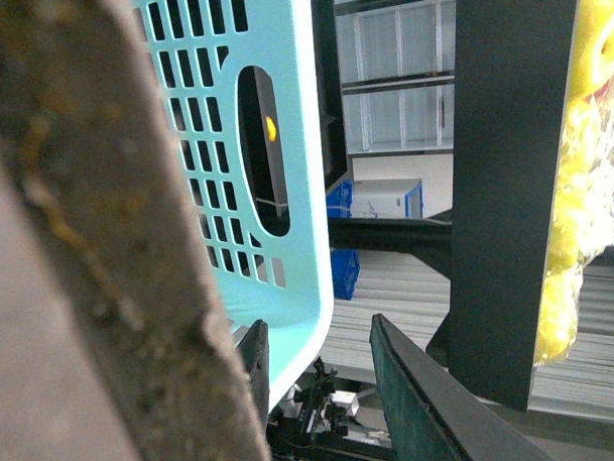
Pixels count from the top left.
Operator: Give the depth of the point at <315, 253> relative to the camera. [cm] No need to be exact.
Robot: 24
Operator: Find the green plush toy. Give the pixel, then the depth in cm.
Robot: Not found.
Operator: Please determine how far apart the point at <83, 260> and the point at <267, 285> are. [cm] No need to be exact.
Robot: 23
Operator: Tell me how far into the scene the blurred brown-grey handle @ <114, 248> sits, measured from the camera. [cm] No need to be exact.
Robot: 4
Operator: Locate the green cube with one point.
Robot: No green cube in view.
